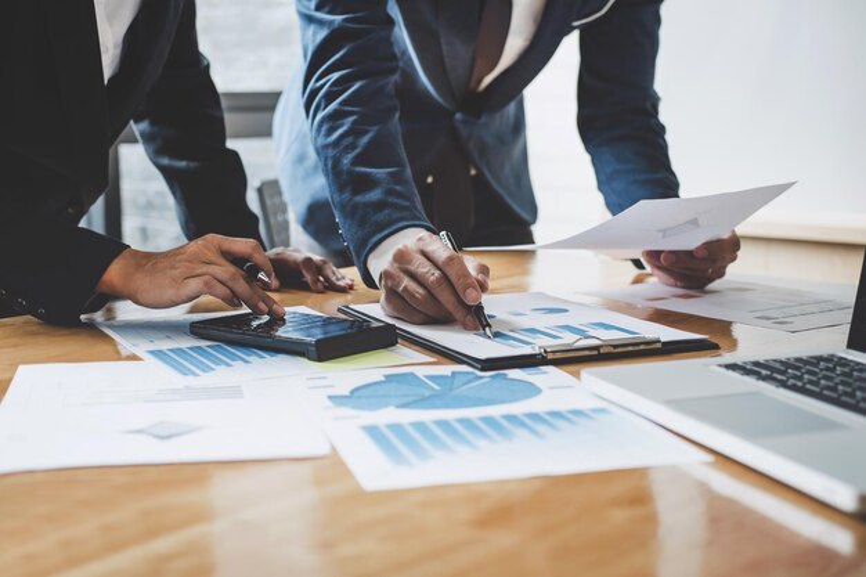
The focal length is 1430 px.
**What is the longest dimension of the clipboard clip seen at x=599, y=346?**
94 millimetres

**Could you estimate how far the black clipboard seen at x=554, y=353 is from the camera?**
1052 millimetres

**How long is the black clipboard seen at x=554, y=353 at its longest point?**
286 millimetres

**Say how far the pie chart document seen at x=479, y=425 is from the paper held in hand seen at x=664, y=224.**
447 millimetres

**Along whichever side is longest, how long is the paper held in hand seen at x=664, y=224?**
300 millimetres

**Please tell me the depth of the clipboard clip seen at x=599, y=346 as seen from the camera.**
1074 millimetres

